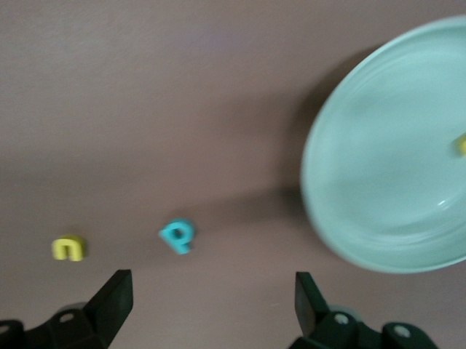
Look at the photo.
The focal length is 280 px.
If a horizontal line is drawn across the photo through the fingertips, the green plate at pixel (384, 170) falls above it.
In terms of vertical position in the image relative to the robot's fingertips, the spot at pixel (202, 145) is further up.
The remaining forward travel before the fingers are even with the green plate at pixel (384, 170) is 7.9 cm.
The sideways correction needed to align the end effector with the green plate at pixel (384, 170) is 13.8 cm right.
